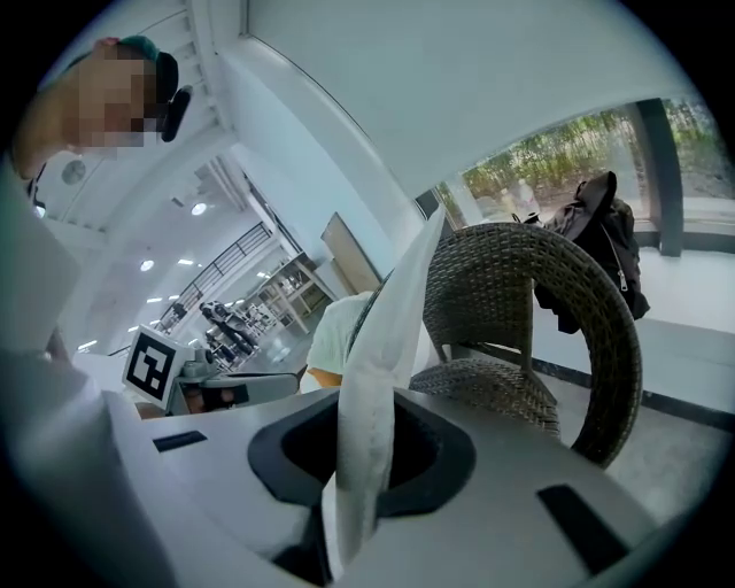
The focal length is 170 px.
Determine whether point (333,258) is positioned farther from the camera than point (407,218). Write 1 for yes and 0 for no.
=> 1
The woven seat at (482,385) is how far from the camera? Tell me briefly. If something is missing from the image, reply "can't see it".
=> About 35.6 cm.
